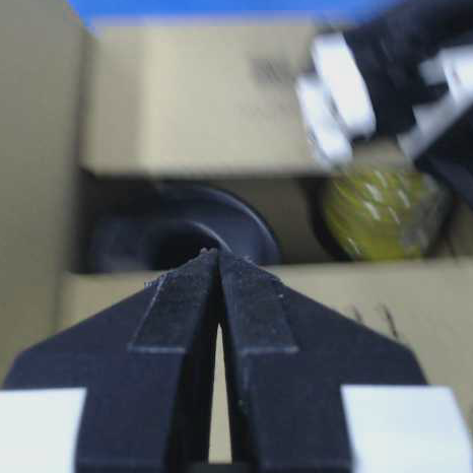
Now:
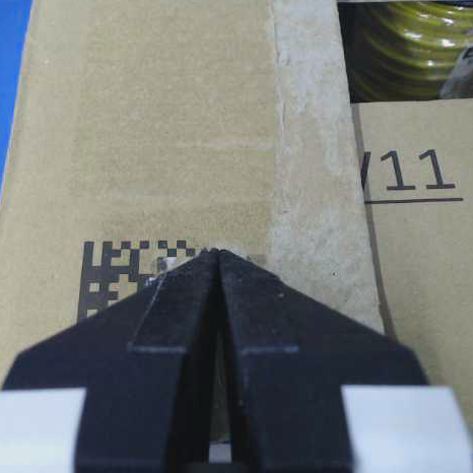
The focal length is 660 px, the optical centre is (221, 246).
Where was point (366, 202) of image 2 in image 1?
hidden
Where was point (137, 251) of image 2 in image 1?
hidden
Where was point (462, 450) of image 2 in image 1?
on the gripper
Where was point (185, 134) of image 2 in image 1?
hidden
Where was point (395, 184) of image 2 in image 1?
hidden
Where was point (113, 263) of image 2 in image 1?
hidden
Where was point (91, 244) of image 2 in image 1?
hidden
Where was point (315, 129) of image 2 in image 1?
hidden
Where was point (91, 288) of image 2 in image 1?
hidden
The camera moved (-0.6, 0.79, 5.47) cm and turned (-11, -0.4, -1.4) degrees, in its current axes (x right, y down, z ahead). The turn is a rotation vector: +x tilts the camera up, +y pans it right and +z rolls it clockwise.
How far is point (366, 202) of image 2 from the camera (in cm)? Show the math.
Same point in image 1: hidden, so can't triangulate
Depth ≈ 18.7 cm
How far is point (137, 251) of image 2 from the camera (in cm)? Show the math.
Same point in image 1: hidden, so can't triangulate
Depth ≈ 17.0 cm
